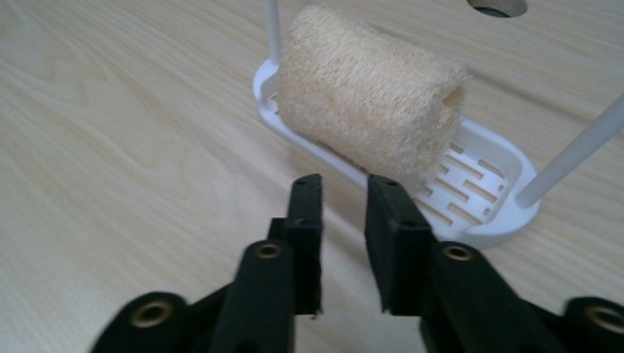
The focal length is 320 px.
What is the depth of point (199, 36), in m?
0.242
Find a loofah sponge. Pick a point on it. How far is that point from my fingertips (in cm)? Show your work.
Where the fingertips would meet: pixel (336, 195), depth ≈ 11.2 cm
Loofah sponge: pixel (370, 99), depth ≈ 12.7 cm
Forward = object depth - fingertip depth = 12.7 - 11.2 = 1.5 cm
Right of the fingertips ≈ 1.4 cm
Down from the fingertips ≈ -3.7 cm
Straight-line distance = √(forward² + right² + down²) = √(1.5² + 1.4² + (-3.7)²) = 4.2 cm
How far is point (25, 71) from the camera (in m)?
0.222
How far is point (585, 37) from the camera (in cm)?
23.5
